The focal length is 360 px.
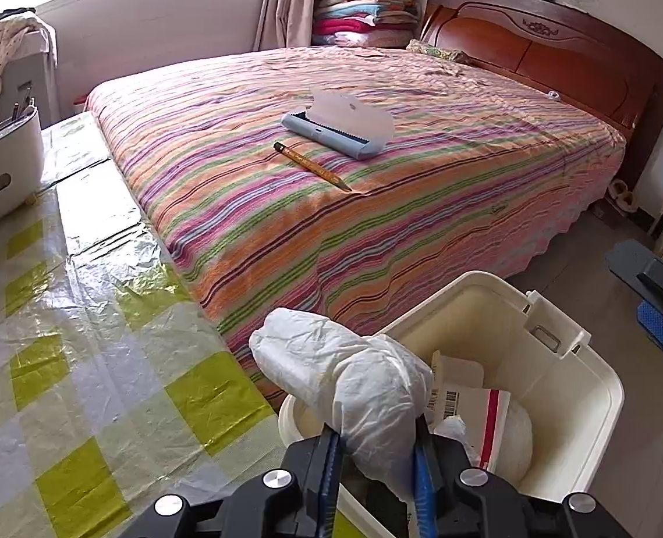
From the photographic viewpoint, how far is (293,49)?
56.25 inches

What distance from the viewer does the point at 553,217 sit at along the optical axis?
868 millimetres

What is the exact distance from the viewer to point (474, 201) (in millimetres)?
524

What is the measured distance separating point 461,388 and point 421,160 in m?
0.315

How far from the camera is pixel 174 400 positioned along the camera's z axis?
0.187 metres

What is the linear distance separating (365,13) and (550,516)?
269.0cm

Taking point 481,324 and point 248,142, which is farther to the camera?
point 248,142

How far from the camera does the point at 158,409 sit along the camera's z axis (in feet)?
0.597

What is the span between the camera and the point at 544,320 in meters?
0.260

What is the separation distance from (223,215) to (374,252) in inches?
6.65

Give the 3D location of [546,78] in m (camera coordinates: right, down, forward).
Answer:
(1.143, -1.133, 1.534)

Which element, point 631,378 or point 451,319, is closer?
point 451,319

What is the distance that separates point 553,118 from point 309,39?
2.029m

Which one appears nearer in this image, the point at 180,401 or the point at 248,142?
the point at 180,401

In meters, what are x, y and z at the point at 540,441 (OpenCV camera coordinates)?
(0.189, 0.154, 0.256)

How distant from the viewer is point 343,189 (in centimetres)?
37.8

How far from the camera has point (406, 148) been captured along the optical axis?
18.90 inches
